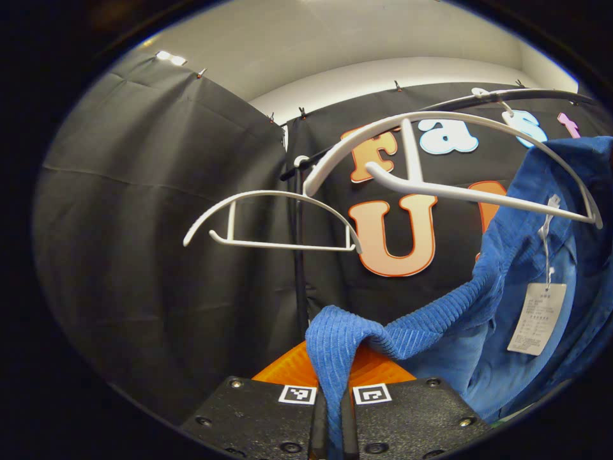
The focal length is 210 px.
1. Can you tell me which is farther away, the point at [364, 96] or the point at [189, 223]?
the point at [364, 96]
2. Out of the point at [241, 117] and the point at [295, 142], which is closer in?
the point at [241, 117]
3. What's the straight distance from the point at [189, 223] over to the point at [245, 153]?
~41.2 centimetres
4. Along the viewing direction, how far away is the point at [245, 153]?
~75.2 centimetres
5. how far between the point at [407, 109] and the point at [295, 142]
~58.1 centimetres
